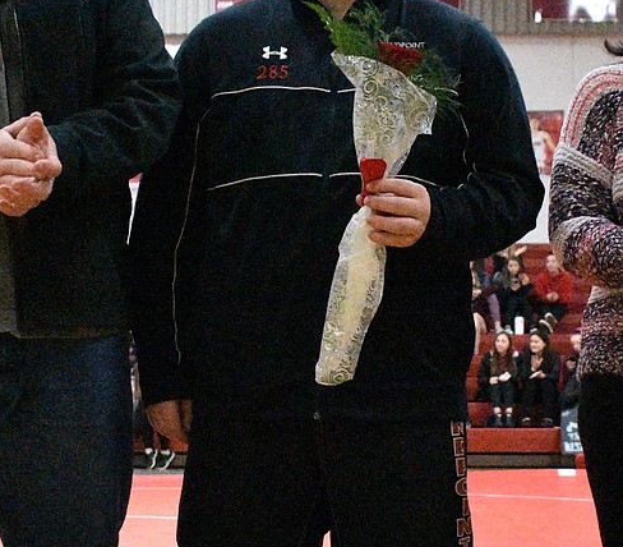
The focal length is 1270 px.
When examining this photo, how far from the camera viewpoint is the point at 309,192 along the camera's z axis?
7.54 feet

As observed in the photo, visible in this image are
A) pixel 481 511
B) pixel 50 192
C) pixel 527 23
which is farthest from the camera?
pixel 527 23

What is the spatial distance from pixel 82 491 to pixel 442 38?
3.49ft

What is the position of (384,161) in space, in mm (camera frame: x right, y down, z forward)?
(125, -190, 2171)

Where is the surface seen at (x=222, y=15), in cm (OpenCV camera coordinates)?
(-17, -50, 249)

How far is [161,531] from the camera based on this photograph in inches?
278

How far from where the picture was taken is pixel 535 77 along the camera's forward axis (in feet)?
54.7

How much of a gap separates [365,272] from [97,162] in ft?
1.62

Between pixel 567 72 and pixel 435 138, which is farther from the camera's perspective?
pixel 567 72

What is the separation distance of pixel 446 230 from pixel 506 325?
35.5 ft

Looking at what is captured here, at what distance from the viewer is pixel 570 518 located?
7507mm

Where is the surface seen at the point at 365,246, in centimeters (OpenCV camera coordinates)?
(9, -5, 217)

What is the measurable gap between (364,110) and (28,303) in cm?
67

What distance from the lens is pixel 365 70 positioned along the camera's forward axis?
7.16ft

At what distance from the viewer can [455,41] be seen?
2.40 metres

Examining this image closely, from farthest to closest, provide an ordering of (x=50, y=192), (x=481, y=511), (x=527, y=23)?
(x=527, y=23), (x=481, y=511), (x=50, y=192)

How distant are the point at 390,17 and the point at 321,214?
40 cm

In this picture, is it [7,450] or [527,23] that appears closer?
[7,450]

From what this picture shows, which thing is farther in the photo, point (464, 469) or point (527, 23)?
point (527, 23)

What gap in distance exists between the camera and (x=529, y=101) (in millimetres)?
16230

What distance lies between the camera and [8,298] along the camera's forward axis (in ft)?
7.29

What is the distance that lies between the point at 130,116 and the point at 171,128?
97 millimetres

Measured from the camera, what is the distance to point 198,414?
230 centimetres
